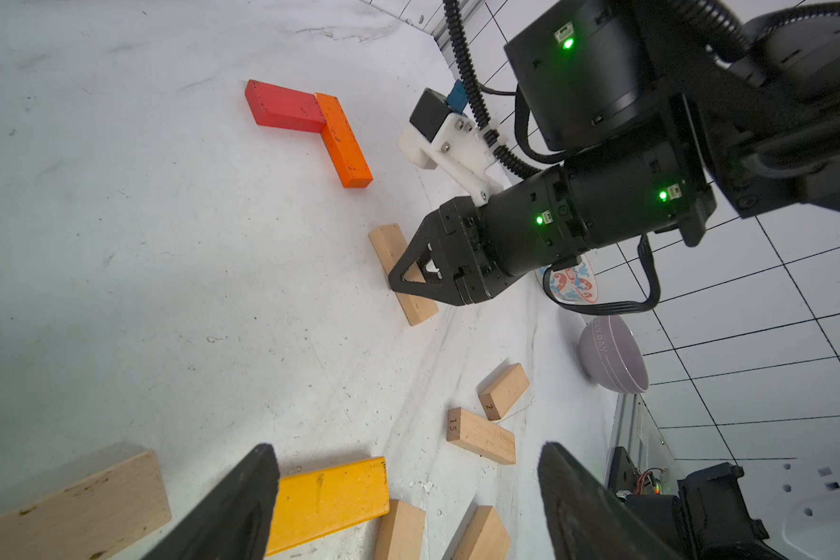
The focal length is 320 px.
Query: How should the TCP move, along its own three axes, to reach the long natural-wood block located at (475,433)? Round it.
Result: Go 0.06 meters right, 0.14 meters down and 0.12 meters forward.
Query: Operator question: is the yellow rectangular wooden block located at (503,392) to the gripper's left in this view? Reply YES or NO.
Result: NO.
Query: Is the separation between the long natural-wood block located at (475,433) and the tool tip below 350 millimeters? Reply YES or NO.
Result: YES.
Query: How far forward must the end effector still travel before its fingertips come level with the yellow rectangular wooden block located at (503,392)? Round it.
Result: Still 0.17 meters.
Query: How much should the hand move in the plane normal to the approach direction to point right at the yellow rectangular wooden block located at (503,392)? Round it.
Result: Go 0.10 meters right and 0.15 meters down.
